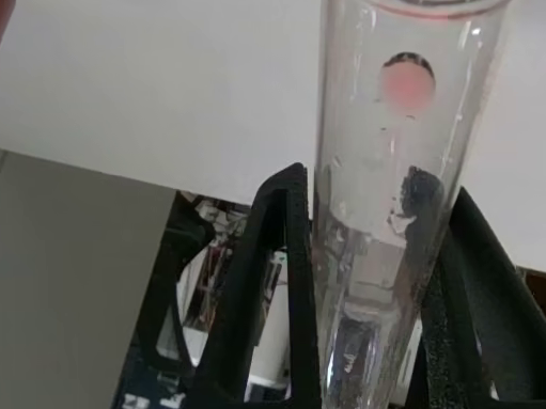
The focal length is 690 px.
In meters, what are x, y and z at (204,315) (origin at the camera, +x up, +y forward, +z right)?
(-0.463, 2.879, -0.279)

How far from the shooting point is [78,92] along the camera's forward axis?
1.187 ft

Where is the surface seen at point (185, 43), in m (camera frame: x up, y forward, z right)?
(0.062, 0.268, -0.033)

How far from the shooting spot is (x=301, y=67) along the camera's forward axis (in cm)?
26.0

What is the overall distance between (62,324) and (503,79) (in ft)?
1.955

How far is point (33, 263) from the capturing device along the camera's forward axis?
2.129 feet

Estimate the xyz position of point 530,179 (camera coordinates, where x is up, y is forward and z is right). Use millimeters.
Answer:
(11, 298, 113)

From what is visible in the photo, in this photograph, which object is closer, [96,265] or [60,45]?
[60,45]

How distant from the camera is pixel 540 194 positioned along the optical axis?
1.019ft

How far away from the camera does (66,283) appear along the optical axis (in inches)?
28.12

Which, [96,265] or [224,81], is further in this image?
[96,265]

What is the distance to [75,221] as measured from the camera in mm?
708

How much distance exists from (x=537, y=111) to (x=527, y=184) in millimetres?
73

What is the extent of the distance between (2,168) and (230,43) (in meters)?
0.390

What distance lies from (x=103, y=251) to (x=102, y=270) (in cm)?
2.2

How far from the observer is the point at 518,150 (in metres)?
0.273

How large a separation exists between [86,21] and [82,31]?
11 mm

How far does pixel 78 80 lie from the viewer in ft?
1.128

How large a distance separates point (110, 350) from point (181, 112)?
555 millimetres

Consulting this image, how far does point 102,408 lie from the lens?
2.754ft
